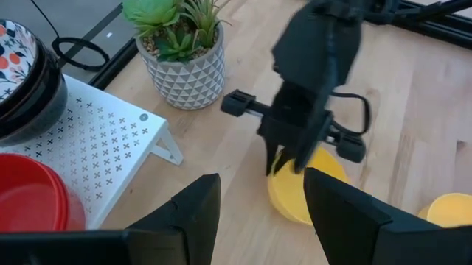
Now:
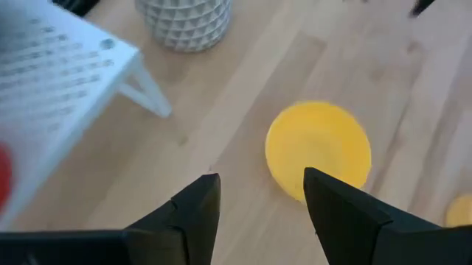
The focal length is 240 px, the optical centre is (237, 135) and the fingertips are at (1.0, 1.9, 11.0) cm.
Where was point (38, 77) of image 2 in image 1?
[96, 145]
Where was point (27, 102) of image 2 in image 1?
[90, 164]
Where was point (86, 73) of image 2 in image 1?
[130, 140]
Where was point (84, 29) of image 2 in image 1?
[125, 107]
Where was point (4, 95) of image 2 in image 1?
[73, 159]
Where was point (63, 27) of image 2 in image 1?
[110, 107]
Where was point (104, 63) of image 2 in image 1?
[142, 131]
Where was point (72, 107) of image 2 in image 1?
[122, 165]
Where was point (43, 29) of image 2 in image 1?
[97, 110]
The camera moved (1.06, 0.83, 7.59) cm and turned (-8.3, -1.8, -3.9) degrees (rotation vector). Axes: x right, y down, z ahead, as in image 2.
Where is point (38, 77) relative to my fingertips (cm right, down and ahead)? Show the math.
In image 1: (96, 145)
Lens distortion: small
With the camera's turn undone = (96, 145) rotated by (8.3, 1.8, 3.9) degrees = (106, 101)
Shift in x = 106 - 38 = 68 px
Pixels from centre = 106 - 237 = -131 px
Depth = (focal length · move right - pixels from centre · move ahead) / shift = (240 · 1.06 - (-131) · 7.59) / 68 = (254.4 - (-994.29)) / 68 = 1248.69 / 68 = 18.4 cm
Right of the camera ≈ -15.5 cm
Down from the camera ≈ -4.5 cm
From the fingertips = (right, down, depth) - fingertips = (-15.5, -4.5, 18.4) - (1.0, 1.9, 11.0) = (-16.5, -6.4, 7.4) cm
Between the fingers? no
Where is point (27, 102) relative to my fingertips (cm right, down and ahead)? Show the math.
In image 1: (90, 164)
Lens distortion: small
With the camera's turn undone = (90, 164) rotated by (8.3, 1.8, 3.9) degrees = (100, 119)
Shift in x = 100 - 27 = 73 px
Pixels from centre = 100 - 237 = -137 px
Depth = (focal length · move right - pixels from centre · move ahead) / shift = (240 · 1.06 - (-137) · 7.59) / 73 = (254.4 - (-1039.83)) / 73 = 1294.23 / 73 = 17.7 cm
Right of the camera ≈ -15.8 cm
Down from the camera ≈ -2.4 cm
From the fingertips = (right, down, depth) - fingertips = (-15.8, -2.4, 17.7) - (1.0, 1.9, 11.0) = (-16.8, -4.3, 6.7) cm
Between the fingers? no
